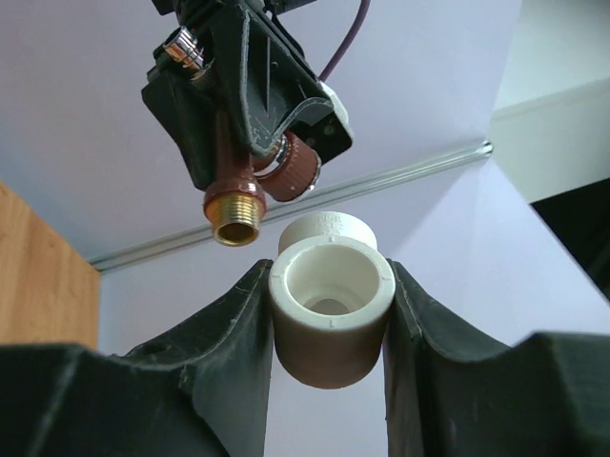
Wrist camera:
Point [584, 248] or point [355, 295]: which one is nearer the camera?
point [355, 295]
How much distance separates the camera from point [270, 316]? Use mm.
118 mm
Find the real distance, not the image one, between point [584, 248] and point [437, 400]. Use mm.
2784 mm
